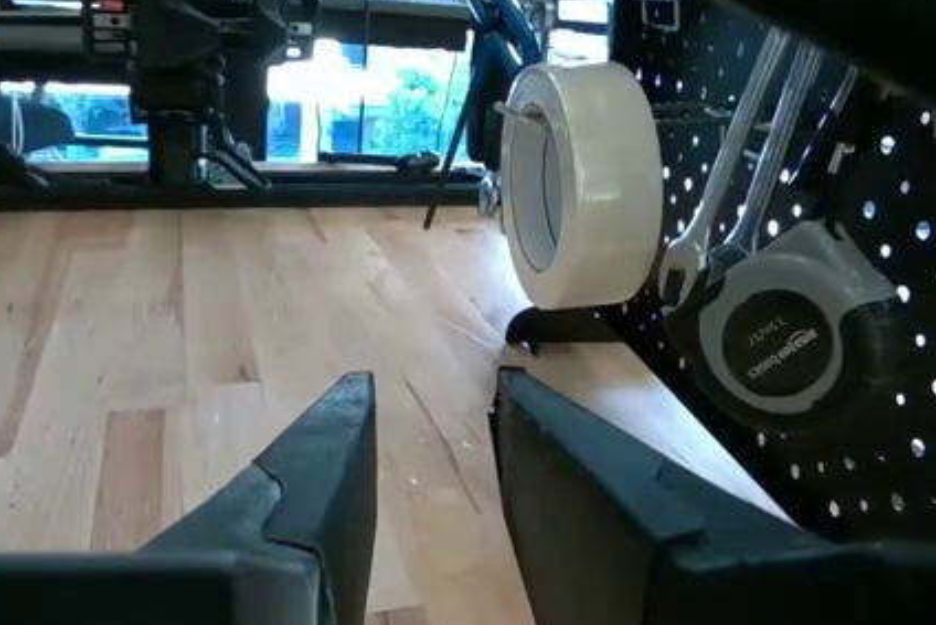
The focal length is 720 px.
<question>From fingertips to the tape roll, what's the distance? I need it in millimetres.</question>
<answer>~209mm.</answer>
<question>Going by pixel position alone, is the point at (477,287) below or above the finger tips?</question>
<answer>Above.</answer>
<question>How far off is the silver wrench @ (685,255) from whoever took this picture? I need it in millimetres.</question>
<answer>~286mm.</answer>
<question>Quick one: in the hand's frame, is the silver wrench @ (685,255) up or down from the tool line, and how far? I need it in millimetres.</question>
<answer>Down: 36mm.</answer>
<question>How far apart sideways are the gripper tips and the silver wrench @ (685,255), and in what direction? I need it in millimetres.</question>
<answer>Right: 113mm.</answer>
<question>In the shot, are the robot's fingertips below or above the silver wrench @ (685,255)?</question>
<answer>Below.</answer>
